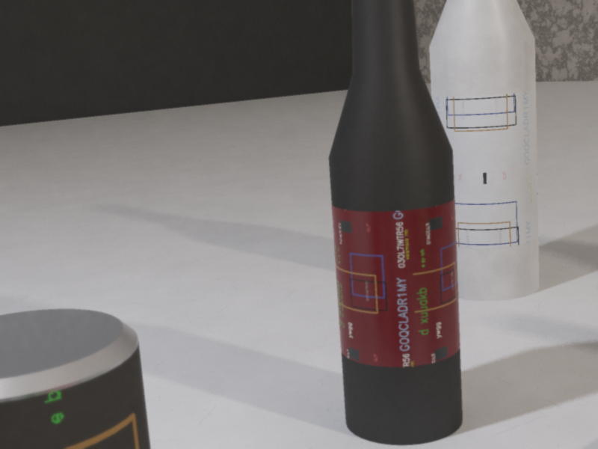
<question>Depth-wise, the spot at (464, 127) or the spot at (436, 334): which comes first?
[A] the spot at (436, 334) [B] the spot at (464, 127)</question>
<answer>[A]</answer>
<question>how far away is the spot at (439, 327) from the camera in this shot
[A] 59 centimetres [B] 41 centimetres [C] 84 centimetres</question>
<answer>[B]</answer>
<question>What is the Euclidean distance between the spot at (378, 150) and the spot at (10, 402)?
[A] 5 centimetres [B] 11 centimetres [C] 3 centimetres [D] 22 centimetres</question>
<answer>[D]</answer>
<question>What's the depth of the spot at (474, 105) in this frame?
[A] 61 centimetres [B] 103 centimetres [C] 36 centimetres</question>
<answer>[A]</answer>
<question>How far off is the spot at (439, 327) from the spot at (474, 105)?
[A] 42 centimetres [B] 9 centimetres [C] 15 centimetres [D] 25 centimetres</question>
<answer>[D]</answer>
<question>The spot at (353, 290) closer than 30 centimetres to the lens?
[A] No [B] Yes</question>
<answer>[A]</answer>
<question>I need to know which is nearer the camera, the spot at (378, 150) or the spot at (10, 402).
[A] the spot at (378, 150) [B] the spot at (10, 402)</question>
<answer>[B]</answer>
